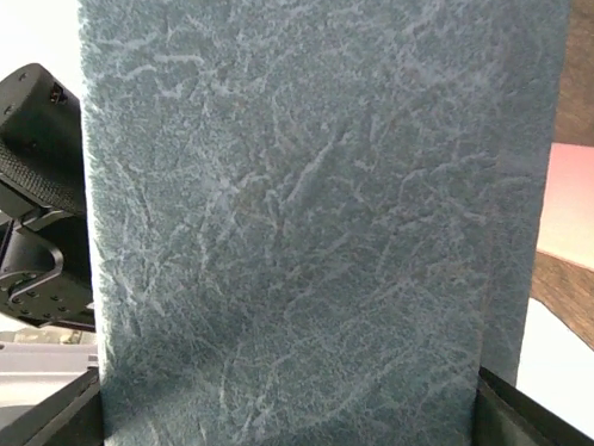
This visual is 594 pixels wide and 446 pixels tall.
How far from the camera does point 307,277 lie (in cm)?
6.9

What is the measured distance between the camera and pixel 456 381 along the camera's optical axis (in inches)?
2.85

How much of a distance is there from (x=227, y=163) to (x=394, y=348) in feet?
0.12

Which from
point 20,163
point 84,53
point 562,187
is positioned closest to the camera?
point 84,53

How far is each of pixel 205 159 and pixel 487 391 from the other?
5.7 cm

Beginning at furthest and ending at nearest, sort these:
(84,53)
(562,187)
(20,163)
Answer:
(562,187) > (20,163) > (84,53)

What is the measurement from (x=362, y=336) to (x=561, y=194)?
27.0 cm

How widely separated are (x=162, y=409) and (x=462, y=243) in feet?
0.17

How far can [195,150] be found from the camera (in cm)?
6.6

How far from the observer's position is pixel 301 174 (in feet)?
0.22

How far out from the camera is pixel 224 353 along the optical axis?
0.236 ft

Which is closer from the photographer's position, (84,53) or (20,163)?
(84,53)

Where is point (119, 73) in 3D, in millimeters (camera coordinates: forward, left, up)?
(63, 24, 21)

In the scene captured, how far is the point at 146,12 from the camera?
62 millimetres

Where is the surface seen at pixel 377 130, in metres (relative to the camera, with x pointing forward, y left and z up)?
(0.066, -0.011, 0.013)

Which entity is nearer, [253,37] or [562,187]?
[253,37]

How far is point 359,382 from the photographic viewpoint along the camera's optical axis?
0.07m

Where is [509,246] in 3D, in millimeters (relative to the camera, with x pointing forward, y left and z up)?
(82, -37, -4)

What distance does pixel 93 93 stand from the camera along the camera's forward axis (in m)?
0.06

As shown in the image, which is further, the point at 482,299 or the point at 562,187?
the point at 562,187

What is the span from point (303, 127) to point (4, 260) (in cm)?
27.5

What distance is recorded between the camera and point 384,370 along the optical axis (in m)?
0.07
